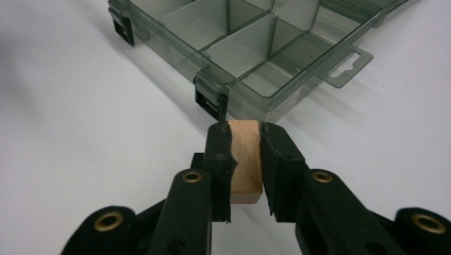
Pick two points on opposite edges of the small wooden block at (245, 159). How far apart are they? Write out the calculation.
Real size ≈ 3.4 cm
Opposite edges: (244, 120), (247, 203)
Size in the image = √((247 - 244)² + (203 - 120)²) = 83 px
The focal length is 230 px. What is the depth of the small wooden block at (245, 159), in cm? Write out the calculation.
Distance = focal length · real size / size in the image = 230 · 3.4 / 83 = 9.4 cm
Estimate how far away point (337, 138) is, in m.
0.154
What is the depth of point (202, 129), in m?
0.159
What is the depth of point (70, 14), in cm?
24.1
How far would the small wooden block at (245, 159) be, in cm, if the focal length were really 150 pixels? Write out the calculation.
Distance = focal length · real size / size in the image = 150 · 3.4 / 83 = 6.1 cm
